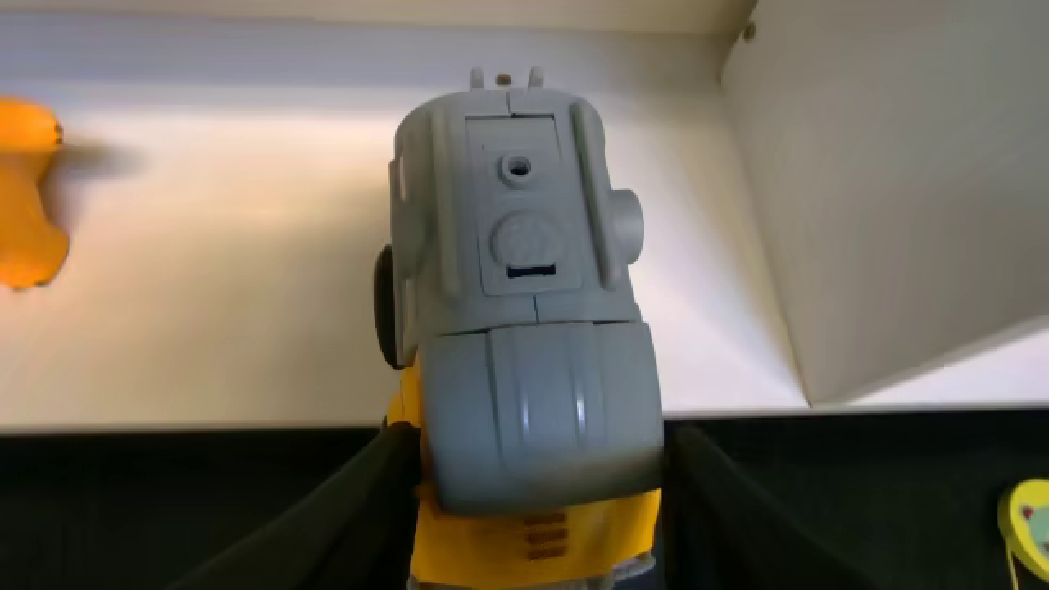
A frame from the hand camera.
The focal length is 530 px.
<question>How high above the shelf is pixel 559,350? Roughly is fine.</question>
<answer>11 centimetres</answer>
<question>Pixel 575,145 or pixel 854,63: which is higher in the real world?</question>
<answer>pixel 575,145</answer>
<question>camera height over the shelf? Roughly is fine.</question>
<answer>19 centimetres</answer>
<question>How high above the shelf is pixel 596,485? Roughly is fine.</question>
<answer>10 centimetres</answer>
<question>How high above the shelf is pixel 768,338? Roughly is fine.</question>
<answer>0 centimetres</answer>
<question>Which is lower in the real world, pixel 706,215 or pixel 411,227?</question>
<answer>pixel 706,215</answer>
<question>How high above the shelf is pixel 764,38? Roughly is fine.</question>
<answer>4 centimetres</answer>
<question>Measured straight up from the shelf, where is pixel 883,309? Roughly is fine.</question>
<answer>5 centimetres</answer>
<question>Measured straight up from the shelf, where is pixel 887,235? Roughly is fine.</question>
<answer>6 centimetres</answer>
